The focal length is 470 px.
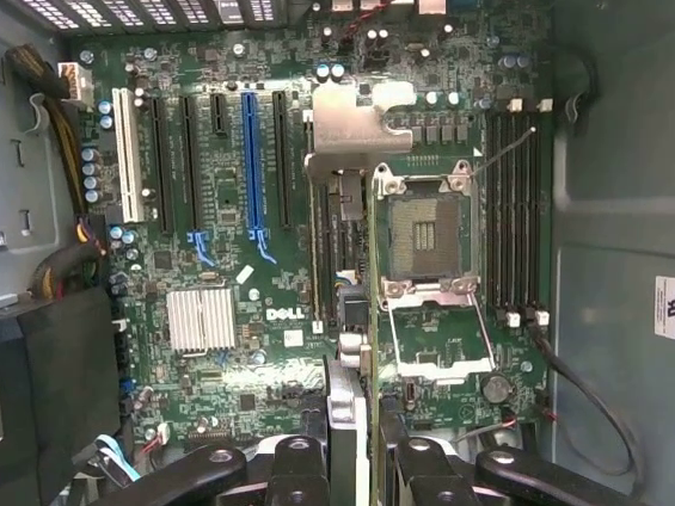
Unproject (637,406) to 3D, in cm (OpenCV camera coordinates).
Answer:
(16.4, 8.4, 25.9)

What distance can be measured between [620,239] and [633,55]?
0.099 meters

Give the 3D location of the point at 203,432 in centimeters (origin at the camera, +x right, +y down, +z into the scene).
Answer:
(-9.7, 13.1, 33.3)

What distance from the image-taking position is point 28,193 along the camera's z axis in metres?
0.262

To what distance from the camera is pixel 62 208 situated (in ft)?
0.971

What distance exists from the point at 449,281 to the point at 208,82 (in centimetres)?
21.4

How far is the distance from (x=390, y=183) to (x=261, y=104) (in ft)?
0.334

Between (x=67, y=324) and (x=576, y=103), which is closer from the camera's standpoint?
(x=67, y=324)

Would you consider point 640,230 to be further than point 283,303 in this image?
No

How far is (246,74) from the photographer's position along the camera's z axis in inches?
12.42

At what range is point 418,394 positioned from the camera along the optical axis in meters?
0.343

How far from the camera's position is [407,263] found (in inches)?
13.04

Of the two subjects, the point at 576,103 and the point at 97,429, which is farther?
the point at 576,103

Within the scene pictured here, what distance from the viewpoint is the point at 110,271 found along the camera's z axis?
0.318m

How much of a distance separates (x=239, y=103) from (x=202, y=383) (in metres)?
0.197

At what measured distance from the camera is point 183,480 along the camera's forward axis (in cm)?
9.0

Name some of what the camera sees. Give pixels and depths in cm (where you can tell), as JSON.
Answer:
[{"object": "gpu", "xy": [345, 411]}, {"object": "motherboard", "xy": [226, 381], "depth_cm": 33.1}, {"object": "open processor socket", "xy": [431, 233], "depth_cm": 33.1}]

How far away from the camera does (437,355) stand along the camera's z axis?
34.2 cm
